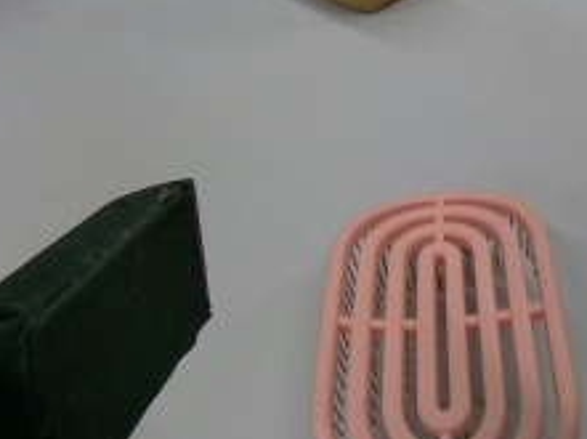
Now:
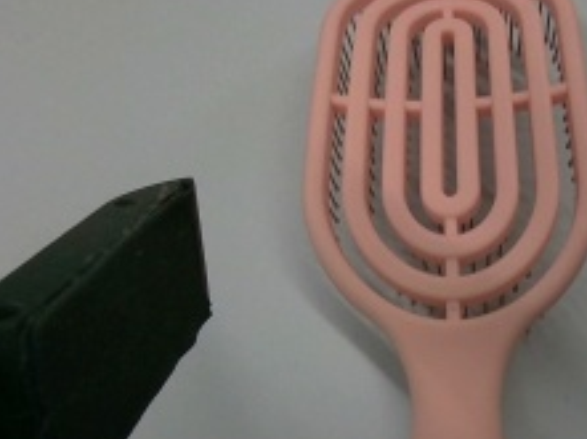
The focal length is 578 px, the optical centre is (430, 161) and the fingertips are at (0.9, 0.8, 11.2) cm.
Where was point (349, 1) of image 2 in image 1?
[355, 227]
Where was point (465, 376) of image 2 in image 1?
out of view
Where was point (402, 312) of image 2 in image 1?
out of view
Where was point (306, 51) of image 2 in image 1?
[317, 267]
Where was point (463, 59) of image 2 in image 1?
[453, 280]
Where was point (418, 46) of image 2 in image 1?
[414, 268]
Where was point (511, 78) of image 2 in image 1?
[495, 295]
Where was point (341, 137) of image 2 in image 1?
[346, 352]
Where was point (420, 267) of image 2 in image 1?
out of view
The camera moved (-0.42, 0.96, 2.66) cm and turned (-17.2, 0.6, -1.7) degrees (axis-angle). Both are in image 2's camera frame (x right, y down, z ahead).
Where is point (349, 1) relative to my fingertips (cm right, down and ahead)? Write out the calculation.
Same point in image 1: (355, 227)
Lens distortion: small
Corrected for the turn = (355, 227) rotated by (17.2, -0.6, 1.7) degrees = (349, 50)
Shift in y = 50 - 1 = 49 px
Pixels from centre = 50 - 161 = -111 px
Depth = (focal length · move down - pixels from centre · move ahead) / shift = (578 · 0.96 - (-111) · 2.66) / 49 = (554.88 - (-295.26)) / 49 = 850.14 / 49 = 17.3 cm
Right of the camera = (x - centre x) · depth / focal length = (349 - 430) · 17.3 / 578 = -2.4 cm
Down from the camera = (y - centre y) · depth / focal length = (1 - 161) · 17.3 / 578 = -4.8 cm
Offset = (right, down, depth) - fingertips = (-2.4, -4.8, 17.3) - (0.9, 0.8, 11.2) = (-3.3, -5.6, 6.1) cm
Between the fingers? no
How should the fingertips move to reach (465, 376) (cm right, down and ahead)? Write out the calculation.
Same point in image 1: out of view, so can't triangulate
Depth ≈ 12.4 cm
Right of the camera = (x - centre x) · depth / focal length = (465 - 430) · 12.4 / 578 = 0.8 cm
Down from the camera = (y - centre y) · depth / focal length = (376 - 161) · 12.4 / 578 = 4.6 cm
Offset = (right, down, depth) - fingertips = (0.8, 4.6, 12.4) - (0.9, 0.8, 11.2) = (-0.1, 3.8, 1.2) cm
Between the fingers? no
